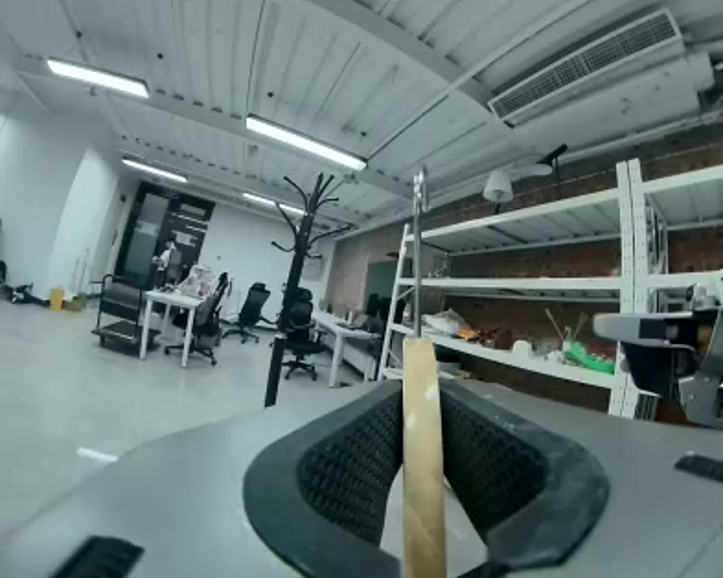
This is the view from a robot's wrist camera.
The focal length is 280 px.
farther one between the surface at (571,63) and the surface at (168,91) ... surface at (168,91)
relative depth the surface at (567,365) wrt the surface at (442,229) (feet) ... -3.4
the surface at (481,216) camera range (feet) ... 8.6
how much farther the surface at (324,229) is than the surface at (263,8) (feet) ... 16.4
